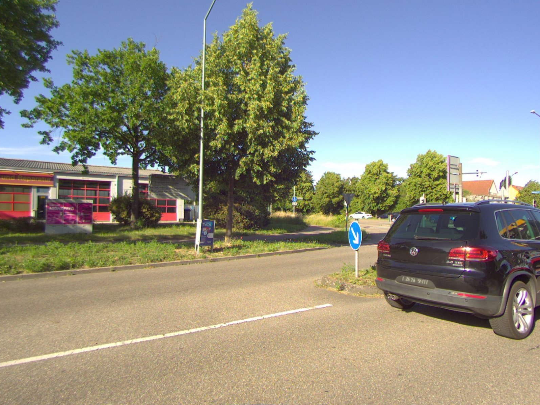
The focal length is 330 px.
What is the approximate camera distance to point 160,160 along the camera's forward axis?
64.6 feet

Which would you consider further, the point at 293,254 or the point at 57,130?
the point at 57,130

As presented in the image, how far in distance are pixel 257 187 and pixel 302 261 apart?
187 inches

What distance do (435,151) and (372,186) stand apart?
12.9 metres

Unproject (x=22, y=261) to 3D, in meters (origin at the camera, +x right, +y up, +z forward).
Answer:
(-6.22, -1.43, 8.20)

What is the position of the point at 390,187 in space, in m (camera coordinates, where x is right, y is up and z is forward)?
(25.39, 3.10, 70.90)

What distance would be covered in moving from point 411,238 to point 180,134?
940 centimetres

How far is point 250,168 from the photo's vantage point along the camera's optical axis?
13.1 meters

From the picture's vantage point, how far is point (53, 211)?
51.6 feet

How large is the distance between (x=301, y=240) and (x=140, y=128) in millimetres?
11022

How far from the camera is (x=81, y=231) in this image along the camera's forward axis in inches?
638

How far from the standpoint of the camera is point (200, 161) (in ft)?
45.6

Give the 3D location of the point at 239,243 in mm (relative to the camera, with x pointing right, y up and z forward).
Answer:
(-1238, -1607, 13535)

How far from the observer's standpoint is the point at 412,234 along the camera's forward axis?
177 inches

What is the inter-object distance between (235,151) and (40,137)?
10127 millimetres

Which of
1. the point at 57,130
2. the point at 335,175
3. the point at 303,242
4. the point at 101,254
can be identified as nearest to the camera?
the point at 101,254

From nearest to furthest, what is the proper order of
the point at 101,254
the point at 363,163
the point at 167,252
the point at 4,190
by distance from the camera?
1. the point at 101,254
2. the point at 167,252
3. the point at 4,190
4. the point at 363,163

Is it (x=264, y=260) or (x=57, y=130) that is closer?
(x=264, y=260)

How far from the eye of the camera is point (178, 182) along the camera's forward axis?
22.9 meters

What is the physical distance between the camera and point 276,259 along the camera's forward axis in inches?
426

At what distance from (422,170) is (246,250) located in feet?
186

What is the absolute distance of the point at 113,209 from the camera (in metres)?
19.4

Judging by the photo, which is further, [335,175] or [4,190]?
[335,175]
